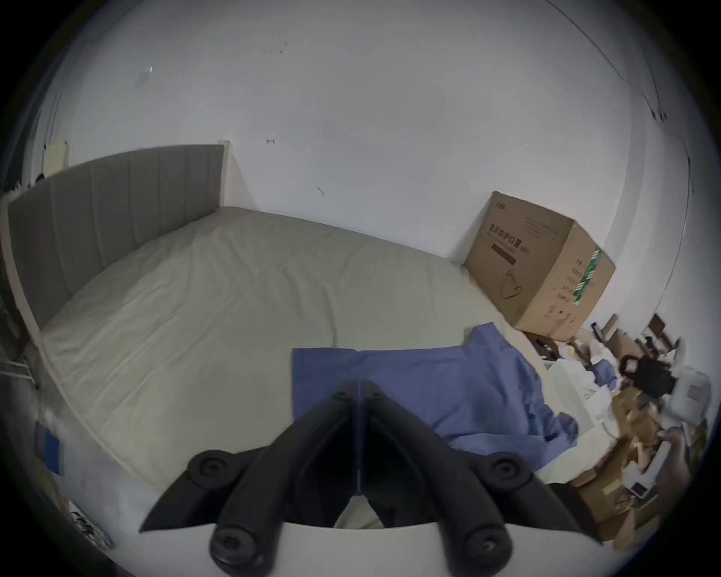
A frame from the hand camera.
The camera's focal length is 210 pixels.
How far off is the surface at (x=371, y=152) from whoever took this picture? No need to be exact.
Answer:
Around 92 cm
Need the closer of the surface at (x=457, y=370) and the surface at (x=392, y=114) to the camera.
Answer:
The surface at (x=457, y=370)
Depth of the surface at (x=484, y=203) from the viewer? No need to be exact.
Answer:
Around 102 cm
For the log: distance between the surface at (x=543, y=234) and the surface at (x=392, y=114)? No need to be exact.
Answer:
Around 88 cm
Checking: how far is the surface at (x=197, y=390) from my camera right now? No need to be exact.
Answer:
Around 25 cm
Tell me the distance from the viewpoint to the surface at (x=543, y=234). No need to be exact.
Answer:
Around 62 cm
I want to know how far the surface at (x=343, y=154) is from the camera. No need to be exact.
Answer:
Around 93 cm
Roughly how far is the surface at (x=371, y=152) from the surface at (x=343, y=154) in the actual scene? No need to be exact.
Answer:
Around 14 cm
